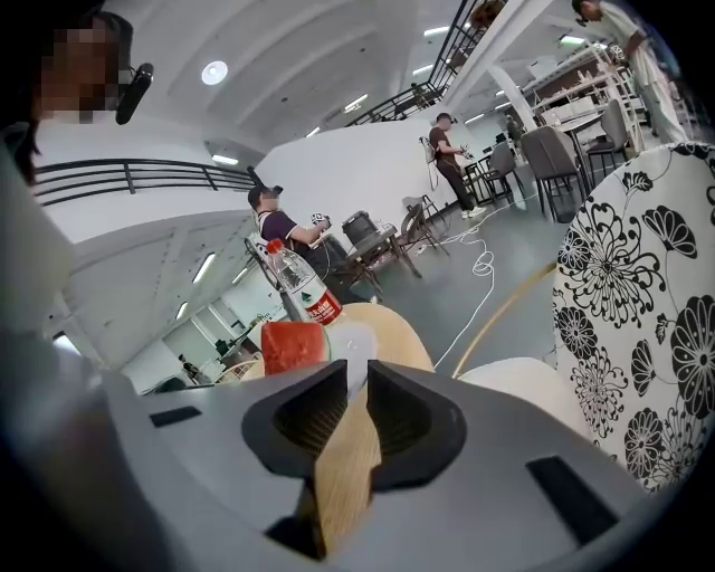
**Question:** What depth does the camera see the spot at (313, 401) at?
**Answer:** 0.2 ft

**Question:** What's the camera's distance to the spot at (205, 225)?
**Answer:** 6.6 ft

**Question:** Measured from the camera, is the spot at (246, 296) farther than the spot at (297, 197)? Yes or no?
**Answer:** yes

